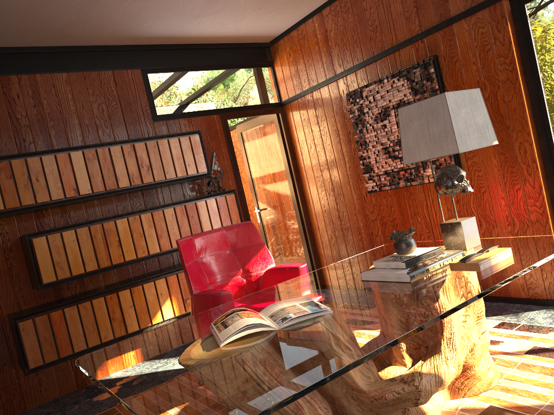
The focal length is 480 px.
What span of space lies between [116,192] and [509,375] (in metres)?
2.79

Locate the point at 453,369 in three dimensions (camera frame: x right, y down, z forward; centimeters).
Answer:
(74, 68, 202)

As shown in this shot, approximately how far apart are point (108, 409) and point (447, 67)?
319 cm

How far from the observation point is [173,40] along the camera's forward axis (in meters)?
4.15

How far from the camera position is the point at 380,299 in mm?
1778

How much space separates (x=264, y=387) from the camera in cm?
121

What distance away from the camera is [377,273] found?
6.72ft

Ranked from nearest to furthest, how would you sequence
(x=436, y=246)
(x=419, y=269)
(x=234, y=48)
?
1. (x=419, y=269)
2. (x=436, y=246)
3. (x=234, y=48)

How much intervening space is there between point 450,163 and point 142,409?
276cm

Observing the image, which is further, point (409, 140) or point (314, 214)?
point (314, 214)

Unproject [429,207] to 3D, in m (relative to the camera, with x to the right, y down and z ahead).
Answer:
(1.17, 0.00, 3.67)

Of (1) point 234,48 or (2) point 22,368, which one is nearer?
(2) point 22,368

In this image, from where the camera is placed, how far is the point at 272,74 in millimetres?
4866

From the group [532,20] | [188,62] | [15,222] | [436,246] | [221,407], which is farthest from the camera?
[188,62]

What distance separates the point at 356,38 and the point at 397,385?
2.91m

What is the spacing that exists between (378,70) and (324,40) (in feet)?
2.26

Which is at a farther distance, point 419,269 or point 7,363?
point 7,363

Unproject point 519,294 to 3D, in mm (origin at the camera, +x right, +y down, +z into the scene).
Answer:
(1629, 584, 3227)

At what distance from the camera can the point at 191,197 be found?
422 cm

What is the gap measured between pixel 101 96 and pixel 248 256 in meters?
1.88

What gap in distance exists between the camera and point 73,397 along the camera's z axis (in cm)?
342

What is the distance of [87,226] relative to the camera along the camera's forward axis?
3.44 metres

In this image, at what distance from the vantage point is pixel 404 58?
3.57m
